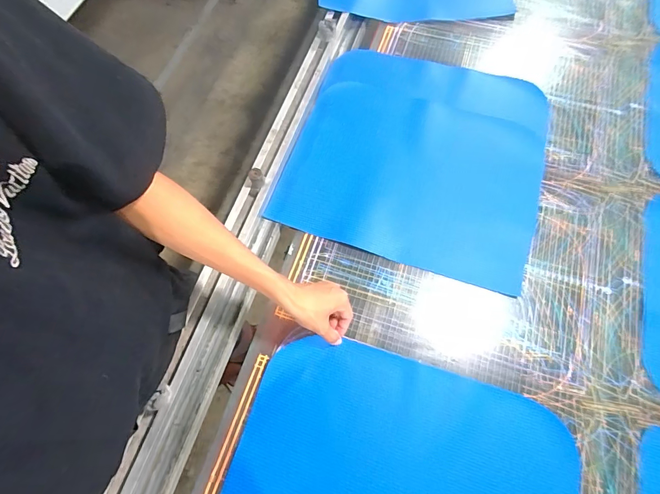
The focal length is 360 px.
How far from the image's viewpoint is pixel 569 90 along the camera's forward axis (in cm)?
79.9

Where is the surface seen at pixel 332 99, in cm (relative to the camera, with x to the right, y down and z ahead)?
(0.5, -32.1, 78.0)

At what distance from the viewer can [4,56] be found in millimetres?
196

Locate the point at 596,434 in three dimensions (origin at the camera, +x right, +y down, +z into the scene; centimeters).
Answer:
(39.7, 28.0, 53.5)

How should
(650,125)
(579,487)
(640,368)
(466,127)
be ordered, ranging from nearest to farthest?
(579,487), (640,368), (466,127), (650,125)

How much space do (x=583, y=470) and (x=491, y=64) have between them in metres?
0.82

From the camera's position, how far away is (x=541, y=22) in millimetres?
886

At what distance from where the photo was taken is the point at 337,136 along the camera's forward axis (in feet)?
2.48

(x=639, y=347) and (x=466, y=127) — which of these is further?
(x=466, y=127)

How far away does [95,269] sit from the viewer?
318 millimetres

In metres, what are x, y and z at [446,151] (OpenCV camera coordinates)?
(0.238, -0.195, 0.730)

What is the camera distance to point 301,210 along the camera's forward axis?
677 millimetres

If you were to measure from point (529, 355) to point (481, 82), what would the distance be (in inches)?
22.93

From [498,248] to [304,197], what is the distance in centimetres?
36.8

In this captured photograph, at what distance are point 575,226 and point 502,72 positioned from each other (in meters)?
0.41

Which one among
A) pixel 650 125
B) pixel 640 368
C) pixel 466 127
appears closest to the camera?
pixel 640 368

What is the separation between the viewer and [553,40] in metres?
0.86

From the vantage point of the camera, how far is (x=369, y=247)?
648 millimetres

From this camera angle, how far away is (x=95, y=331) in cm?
30.3

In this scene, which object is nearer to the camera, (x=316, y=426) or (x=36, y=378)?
(x=36, y=378)

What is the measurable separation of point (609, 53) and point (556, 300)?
649 millimetres

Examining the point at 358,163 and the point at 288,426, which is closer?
the point at 288,426

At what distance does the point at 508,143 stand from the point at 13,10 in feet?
2.48
